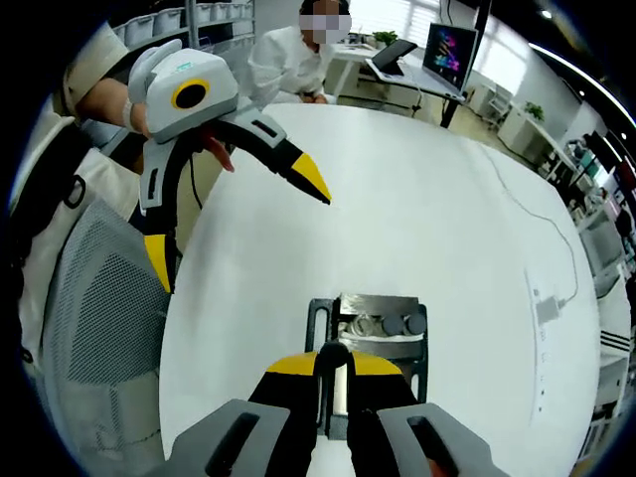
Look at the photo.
1. Which sits further from the lens, the spot at pixel (202, 164) or the spot at pixel (498, 314)? Tell me briefly.
The spot at pixel (202, 164), by depth.
2. Nearer to camera: the spot at pixel (466, 161), or the spot at pixel (187, 195)? Tell me briefly.
It looks like the spot at pixel (466, 161) is nearer.
3. Estimate the distance from the camera to the spot at pixel (285, 257). (Unit: centimetres) Tell me briefly.
Its depth is about 25.1 centimetres.
4. Quick one: depth of the spot at pixel (493, 220) (centimetres)? Tell me briefly.
The camera is 31.8 centimetres from the spot at pixel (493, 220).
5. Let me check the distance from the spot at pixel (285, 257) to the spot at pixel (466, 161). (Unit: centimetres) Tell me briefly.
It comes to 48.2 centimetres.
